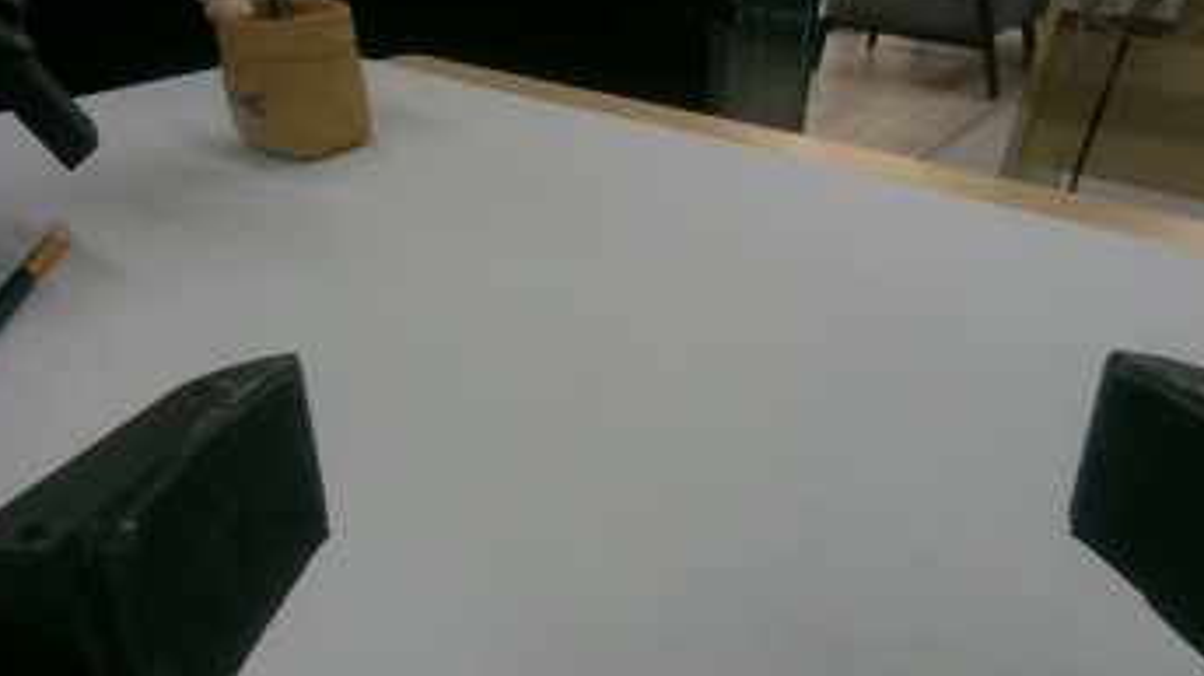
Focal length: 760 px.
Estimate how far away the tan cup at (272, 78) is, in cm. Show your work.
Physical size ≈ 7.7 cm
Endpoints: (224, 88), (359, 62)
Size in the image = √((359 - 224)² + (88 - 62)²) = 137 px
Distance = focal length · physical size / size in the image = 760 · 7.7 / 137 = 42.7 cm
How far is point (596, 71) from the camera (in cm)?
150.5
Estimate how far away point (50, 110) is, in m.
0.328
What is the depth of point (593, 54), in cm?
148.7
